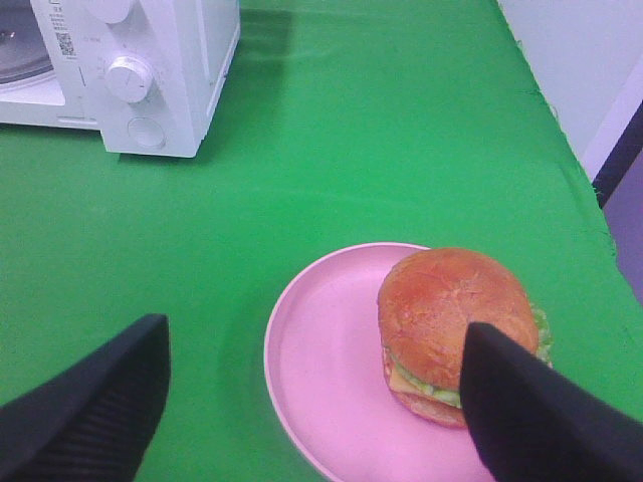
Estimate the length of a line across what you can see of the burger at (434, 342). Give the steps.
Actual size ≈ 11.1 cm
Edges: (386, 379), (517, 279)
Apparent size = √((517 − 386)² + (379 − 279)²) = 165 px
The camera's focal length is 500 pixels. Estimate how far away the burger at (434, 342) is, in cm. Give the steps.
Depth = focal length × actual size / apparent size = 500 × 11.1 / 165 = 33.6 cm
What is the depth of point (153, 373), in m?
0.103
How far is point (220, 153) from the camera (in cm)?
55.8
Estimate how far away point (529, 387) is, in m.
0.089
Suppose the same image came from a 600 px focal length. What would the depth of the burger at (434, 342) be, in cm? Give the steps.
Depth = focal length × actual size / apparent size = 600 × 11.1 / 165 = 40.4 cm
